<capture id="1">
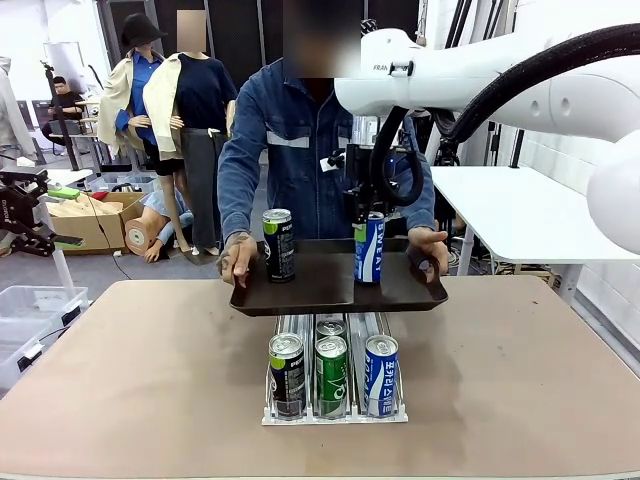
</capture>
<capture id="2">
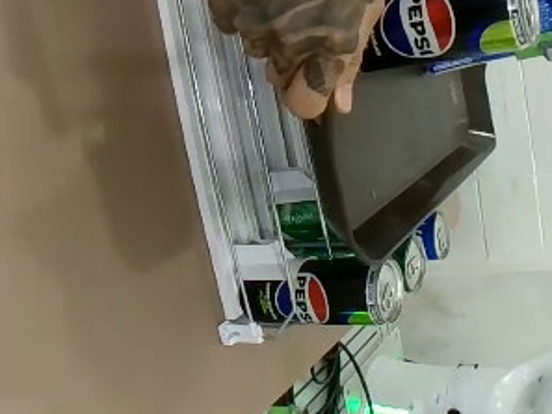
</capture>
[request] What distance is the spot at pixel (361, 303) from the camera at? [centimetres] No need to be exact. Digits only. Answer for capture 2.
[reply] 52
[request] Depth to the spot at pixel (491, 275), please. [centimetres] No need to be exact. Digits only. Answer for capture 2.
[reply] 205
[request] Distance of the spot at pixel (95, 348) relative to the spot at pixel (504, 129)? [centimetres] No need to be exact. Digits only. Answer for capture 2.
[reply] 172
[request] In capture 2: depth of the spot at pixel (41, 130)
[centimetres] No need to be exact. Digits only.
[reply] 44
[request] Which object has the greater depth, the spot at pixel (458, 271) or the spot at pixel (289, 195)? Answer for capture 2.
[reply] spot at pixel (458, 271)
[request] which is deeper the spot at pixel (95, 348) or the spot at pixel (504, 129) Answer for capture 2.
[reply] spot at pixel (504, 129)
